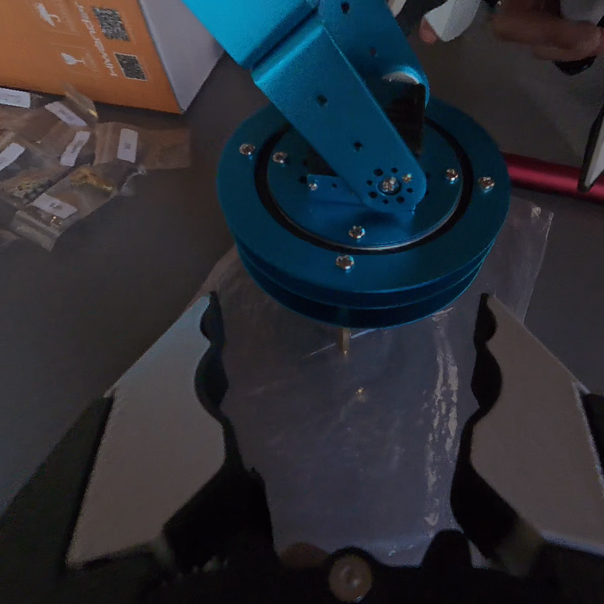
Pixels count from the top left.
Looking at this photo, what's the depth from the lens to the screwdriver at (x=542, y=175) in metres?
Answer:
0.237 metres
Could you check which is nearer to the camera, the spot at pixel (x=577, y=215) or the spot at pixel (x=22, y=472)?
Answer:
the spot at pixel (x=22, y=472)
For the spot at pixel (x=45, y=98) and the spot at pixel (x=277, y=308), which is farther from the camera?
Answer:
the spot at pixel (x=45, y=98)
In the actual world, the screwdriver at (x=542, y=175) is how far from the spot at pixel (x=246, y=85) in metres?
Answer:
0.235 metres
